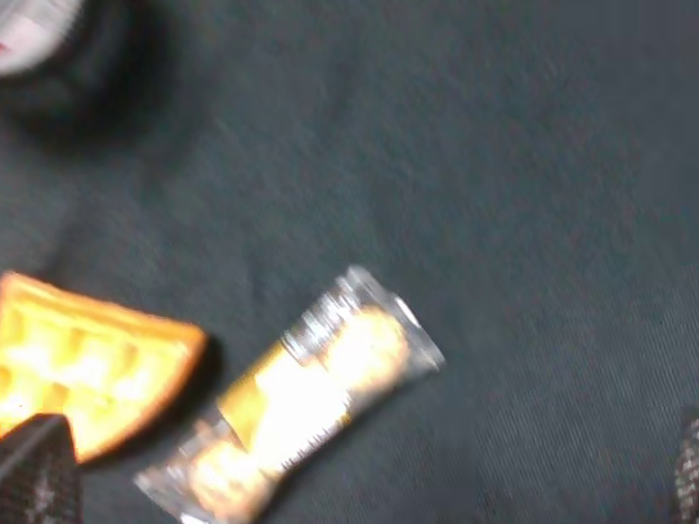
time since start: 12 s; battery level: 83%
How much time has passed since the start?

12 seconds have passed since the start.

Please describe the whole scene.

A clear-wrapped snack with a yellow label lies on a dark cloth-like surface, with a yellow-orange waffle-shaped wedge to its left. Part of a dark, round object with a pale top shows in the upper left corner. Parts of dark gripper fingers are visible at the lower left and right edges.

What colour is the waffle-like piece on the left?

Yellow-orange

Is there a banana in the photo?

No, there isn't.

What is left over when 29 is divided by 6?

The remainder is 5.

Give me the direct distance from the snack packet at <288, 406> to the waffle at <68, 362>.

91 mm

